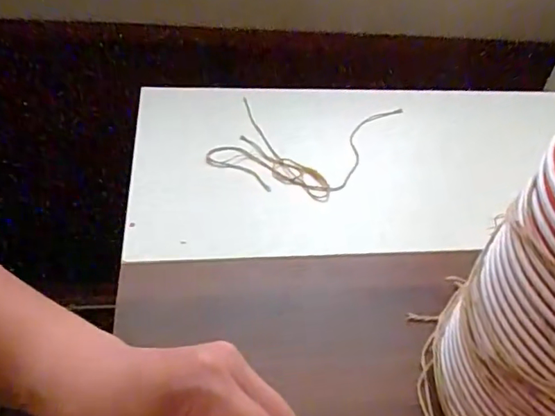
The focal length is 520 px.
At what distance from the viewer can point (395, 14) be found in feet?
3.761

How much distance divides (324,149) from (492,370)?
0.364 metres

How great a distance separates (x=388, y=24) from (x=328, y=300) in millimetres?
921

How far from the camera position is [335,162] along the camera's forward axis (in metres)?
0.618

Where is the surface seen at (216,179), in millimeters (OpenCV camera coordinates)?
(-61, -28, 518)

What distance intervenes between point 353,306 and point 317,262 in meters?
0.051

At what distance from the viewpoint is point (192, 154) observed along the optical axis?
537 millimetres

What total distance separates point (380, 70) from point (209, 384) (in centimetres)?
85.4

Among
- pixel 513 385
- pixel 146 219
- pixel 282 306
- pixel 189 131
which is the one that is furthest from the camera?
pixel 189 131

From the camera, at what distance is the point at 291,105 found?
2.104ft

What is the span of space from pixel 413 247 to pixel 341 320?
0.108m

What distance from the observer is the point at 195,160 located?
0.530m

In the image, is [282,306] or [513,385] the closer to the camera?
[513,385]

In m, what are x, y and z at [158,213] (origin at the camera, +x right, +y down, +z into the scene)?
(-0.110, 0.005, 0.475)

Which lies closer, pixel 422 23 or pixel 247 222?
pixel 247 222

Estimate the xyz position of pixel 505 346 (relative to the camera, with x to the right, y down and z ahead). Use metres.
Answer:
(0.129, 0.079, 0.293)

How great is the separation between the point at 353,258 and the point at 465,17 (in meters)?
0.924

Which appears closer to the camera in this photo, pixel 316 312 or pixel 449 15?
pixel 316 312

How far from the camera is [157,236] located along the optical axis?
1.487 feet

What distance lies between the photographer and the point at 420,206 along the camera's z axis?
0.517 m

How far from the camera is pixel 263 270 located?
442 mm

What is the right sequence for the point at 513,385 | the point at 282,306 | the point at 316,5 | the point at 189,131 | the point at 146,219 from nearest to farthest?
the point at 513,385 → the point at 282,306 → the point at 146,219 → the point at 189,131 → the point at 316,5

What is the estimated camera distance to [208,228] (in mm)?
463
